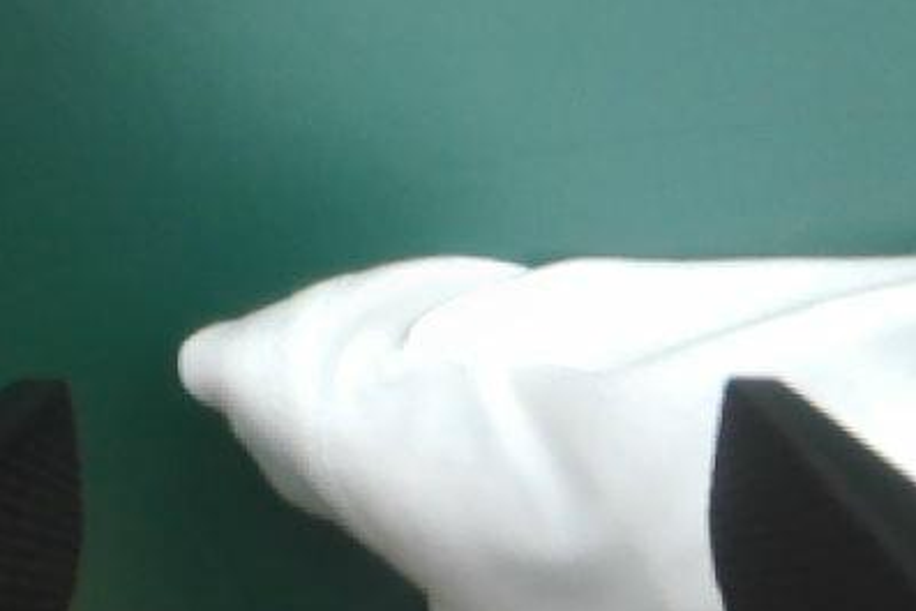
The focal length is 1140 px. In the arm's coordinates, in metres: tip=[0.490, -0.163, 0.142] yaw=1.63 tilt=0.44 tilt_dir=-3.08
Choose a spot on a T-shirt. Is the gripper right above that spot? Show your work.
T-shirt: pixel (866, 402)
Spot straight below the gripper: (406, 409)
Gap right in the picture ≈ 0.069 m
Gap up in the picture ≈ -0.003 m
Picture right, in the arm's axes = (cos(yaw), sin(yaw)) = (cos(1.63), sin(1.63)) = (-0.059, 0.998)
Picture up, in the arm's axes = (-sin(yaw), cos(yaw)) = (-0.998, -0.059)
Move = gap right × picture right + gap up × picture up = 0.069 × (-0.059, 0.998) + (-0.003) × (-0.998, -0.059) = (-0.001, 0.069) m
New position = tip + move = (0.490, -0.163) + (-0.001, 0.069) = (0.489, -0.094) m
Length of the move = √((-0.001)² + 0.069²) = 0.069 m
Lined up (within 0.02 m)? 0.069 ≥ 0.02, so no
